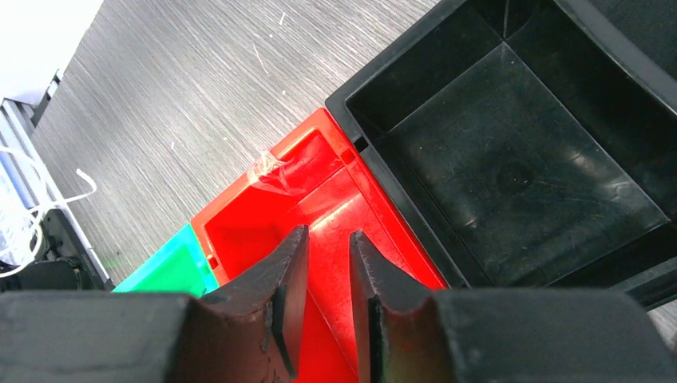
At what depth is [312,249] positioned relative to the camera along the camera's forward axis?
0.278m

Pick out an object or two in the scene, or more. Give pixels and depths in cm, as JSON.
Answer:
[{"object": "empty red bin", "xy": [239, 231], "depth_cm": 25.1}, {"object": "empty black bin", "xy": [511, 159], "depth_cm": 22.1}]

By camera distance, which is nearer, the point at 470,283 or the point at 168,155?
the point at 470,283

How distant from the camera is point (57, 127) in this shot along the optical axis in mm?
443

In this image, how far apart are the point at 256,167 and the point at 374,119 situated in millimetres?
82

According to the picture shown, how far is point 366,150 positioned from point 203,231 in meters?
0.121

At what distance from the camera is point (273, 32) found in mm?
308

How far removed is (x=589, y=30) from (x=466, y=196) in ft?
0.372

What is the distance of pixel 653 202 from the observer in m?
0.191

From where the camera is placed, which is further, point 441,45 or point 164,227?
point 164,227

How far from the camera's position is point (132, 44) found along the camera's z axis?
1.273ft

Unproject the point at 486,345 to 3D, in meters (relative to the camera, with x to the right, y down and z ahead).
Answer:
(0.014, 0.014, 0.032)

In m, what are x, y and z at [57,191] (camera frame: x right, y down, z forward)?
(-0.352, -0.005, 0.435)

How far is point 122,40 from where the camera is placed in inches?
15.56

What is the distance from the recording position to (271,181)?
21.7 centimetres

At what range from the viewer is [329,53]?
0.284 metres

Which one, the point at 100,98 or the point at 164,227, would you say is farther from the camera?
the point at 100,98

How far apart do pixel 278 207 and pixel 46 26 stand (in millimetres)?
468
